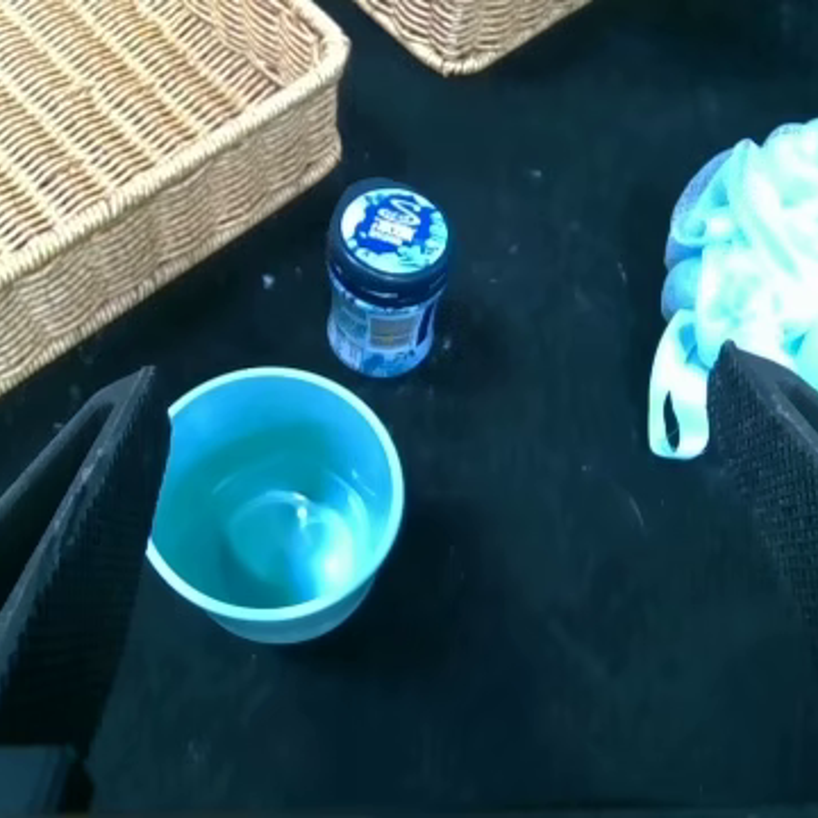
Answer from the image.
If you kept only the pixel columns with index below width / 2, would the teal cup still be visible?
yes
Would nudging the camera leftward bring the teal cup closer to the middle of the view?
yes
